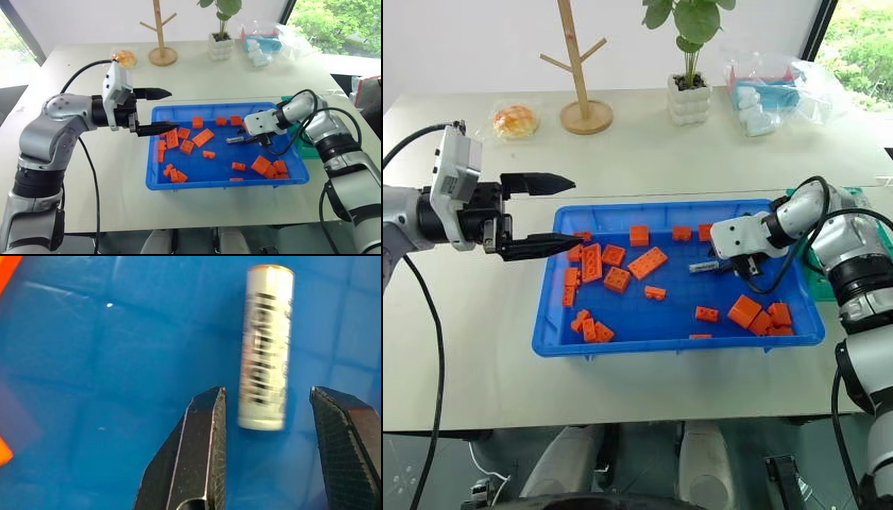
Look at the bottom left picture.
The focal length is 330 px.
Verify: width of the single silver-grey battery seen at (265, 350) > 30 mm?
No.
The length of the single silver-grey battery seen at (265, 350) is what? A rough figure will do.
In real life, the single silver-grey battery seen at (265, 350) is about 53 mm long.
